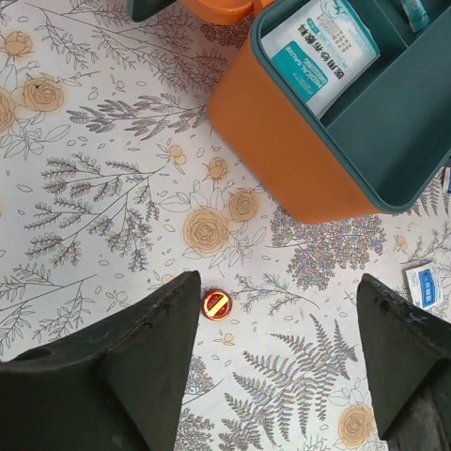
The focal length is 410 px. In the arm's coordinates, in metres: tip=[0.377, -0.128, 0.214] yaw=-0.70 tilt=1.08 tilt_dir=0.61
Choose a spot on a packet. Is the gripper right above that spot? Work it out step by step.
Packet: pixel (319, 46)
Where the gripper would land: (172, 284)
Offset right in the image: about 0.068 m
Offset up in the image: about 0.160 m
Image right, in the arm's axes = (cos(yaw), sin(yaw)) = (cos(-0.70), sin(-0.70)) = (0.765, -0.644)
Image up, in the arm's axes = (-sin(yaw), cos(yaw)) = (0.644, 0.765)
Move = offset right * image right + offset up * image up = 0.068 * (0.765, -0.644) + 0.160 * (0.644, 0.765) = (0.155, 0.079) m
Target = tip + move = (0.377, -0.128) + (0.155, 0.079) = (0.532, -0.049) m
Length of the move = sqrt(0.155^2 + 0.079^2) = 0.174 m
Lined up (within 0.02 m)? 0.174 >= 0.02, so no
